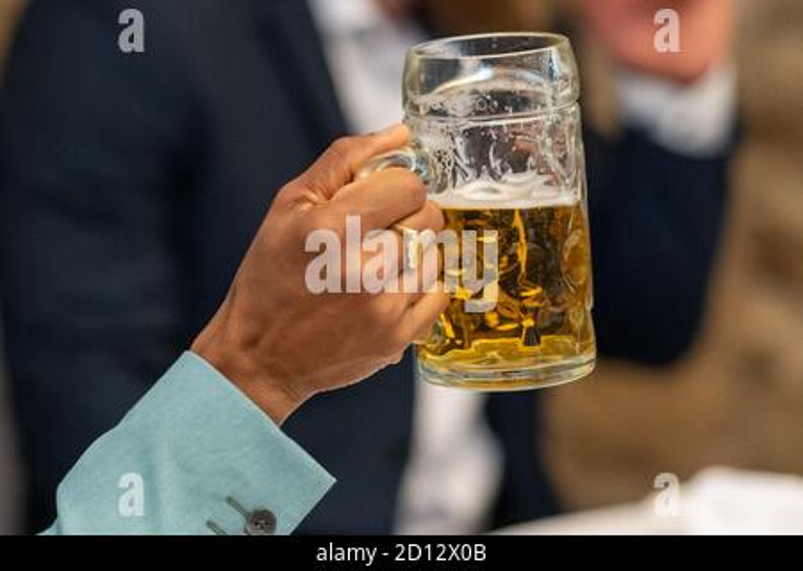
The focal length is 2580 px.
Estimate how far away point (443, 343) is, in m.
1.178
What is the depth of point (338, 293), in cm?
109.4
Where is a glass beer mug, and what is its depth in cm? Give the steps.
Location: (504, 207)
Edges: (486, 36), (521, 386)
Apparent size = √((521 − 486)² + (386 − 36)²) = 352 px
Actual size ≈ 15.7 cm
Distance from the camera = focal length × actual size / apparent size = 2580 × 15.7 / 352 = 115.1 cm
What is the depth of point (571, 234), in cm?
115.7
